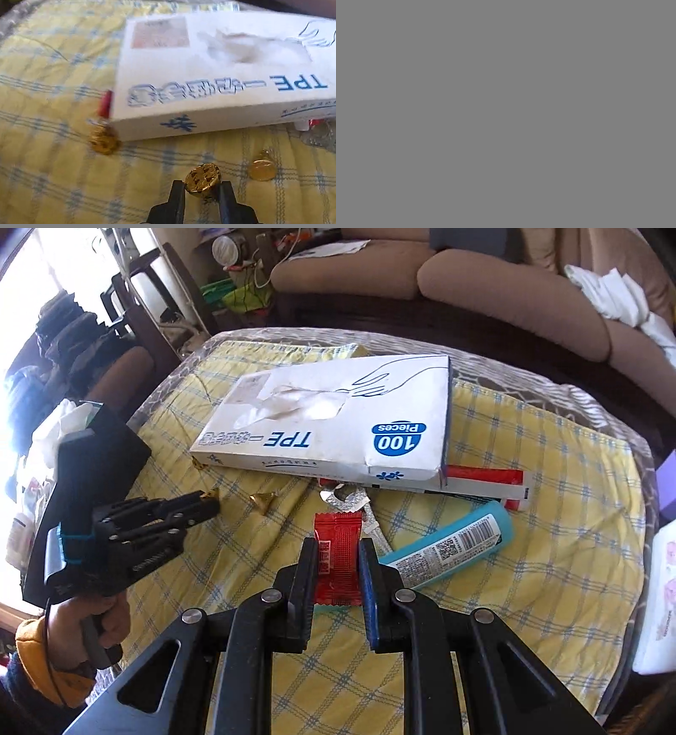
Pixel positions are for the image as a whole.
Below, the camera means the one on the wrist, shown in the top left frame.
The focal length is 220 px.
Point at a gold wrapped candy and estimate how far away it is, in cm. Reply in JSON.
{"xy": [203, 179], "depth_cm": 12.4}
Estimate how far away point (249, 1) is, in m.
0.728
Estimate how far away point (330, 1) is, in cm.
68.3
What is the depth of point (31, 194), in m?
0.118
